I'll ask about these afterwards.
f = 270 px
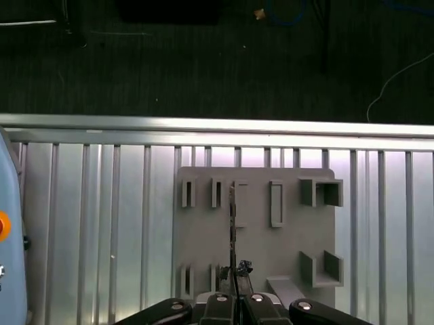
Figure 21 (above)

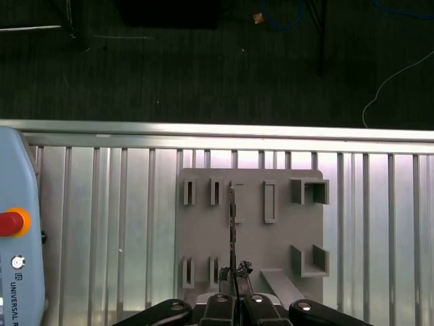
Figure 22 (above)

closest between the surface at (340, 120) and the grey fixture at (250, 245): The grey fixture at (250, 245)
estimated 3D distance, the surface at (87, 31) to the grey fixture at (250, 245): 125.2 cm
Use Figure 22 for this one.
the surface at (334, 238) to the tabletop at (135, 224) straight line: 29.0 cm
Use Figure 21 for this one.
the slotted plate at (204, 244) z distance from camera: 34.3 cm
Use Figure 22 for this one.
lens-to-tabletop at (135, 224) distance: 38.0 cm
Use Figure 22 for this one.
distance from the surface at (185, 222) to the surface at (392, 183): 31.6 cm
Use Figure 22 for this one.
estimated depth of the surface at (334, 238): 39.3 cm
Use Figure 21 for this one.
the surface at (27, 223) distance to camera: 33.9 cm
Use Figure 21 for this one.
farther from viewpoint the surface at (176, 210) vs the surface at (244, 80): The surface at (244, 80)
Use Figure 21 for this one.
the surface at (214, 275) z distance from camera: 32.8 cm
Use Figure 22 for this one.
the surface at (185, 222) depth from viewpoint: 37.8 cm
